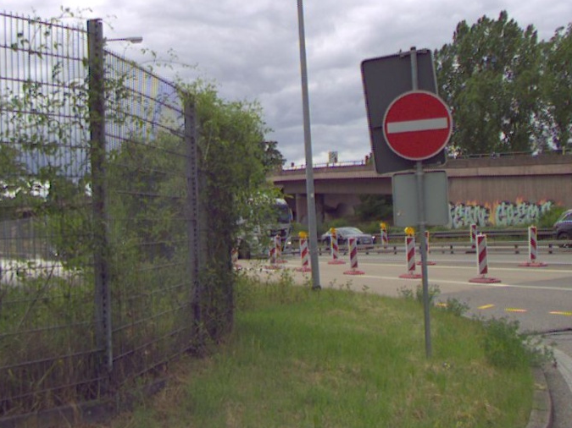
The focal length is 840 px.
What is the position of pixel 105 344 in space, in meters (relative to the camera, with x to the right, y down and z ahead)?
(-1.30, 0.91, 5.89)

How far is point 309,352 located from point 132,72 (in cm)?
361

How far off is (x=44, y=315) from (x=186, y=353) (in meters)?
2.08

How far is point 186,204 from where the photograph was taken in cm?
802

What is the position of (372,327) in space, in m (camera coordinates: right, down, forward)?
(1.12, 1.49, 11.72)

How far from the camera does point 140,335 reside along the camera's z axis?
20.8 feet

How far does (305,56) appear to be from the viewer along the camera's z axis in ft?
67.2

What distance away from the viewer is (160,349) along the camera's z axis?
7.16 m

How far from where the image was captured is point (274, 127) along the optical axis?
982 centimetres

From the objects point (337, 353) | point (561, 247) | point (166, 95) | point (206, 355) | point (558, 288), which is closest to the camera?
point (166, 95)

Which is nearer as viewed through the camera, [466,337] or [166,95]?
[166,95]

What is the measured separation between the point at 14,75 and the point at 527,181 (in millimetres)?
59787

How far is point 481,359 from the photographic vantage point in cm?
929

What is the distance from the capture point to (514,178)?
208ft

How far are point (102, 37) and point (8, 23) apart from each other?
32.7 inches

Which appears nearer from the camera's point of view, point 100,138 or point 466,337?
point 100,138

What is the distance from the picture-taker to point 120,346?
6.12 metres

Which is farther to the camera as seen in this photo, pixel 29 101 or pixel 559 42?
pixel 559 42

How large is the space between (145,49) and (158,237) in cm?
181

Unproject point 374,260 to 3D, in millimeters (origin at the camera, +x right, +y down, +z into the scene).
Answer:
(3496, 1869, 35952)

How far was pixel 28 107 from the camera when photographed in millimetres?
5371

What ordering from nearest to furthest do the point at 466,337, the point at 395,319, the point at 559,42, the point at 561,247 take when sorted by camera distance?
the point at 466,337 < the point at 395,319 < the point at 561,247 < the point at 559,42

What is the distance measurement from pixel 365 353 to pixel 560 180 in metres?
52.9
